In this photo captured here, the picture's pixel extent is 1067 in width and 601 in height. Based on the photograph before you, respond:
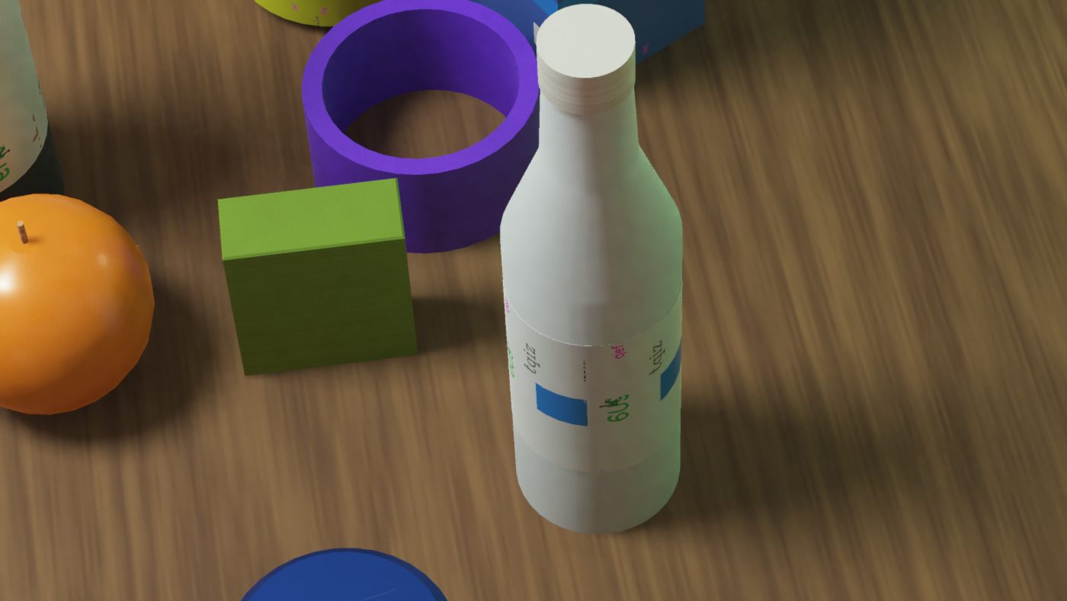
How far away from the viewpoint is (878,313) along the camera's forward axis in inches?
43.72

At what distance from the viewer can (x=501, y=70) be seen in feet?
3.785

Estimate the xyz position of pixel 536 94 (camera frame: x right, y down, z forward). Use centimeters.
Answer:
(0.1, -7.9, 111.9)

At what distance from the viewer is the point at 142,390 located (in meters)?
1.101

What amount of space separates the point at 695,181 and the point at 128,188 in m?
0.224

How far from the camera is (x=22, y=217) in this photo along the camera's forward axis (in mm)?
1058

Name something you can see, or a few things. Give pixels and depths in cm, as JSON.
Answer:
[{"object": "box", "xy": [318, 276], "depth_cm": 106.0}]

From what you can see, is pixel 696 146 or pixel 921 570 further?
pixel 696 146

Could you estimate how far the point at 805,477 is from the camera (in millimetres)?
1067

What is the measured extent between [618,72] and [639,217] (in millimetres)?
67

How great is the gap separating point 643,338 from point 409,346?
15.6cm

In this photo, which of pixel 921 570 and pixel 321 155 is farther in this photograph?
pixel 321 155

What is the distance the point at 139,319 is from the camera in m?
1.066

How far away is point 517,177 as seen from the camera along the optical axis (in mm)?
1127

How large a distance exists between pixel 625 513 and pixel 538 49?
0.223 meters

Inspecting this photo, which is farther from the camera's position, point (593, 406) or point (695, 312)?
point (695, 312)

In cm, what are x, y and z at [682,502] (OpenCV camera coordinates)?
(5.4, 7.3, 106.3)

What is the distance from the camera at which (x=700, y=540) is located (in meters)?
1.053
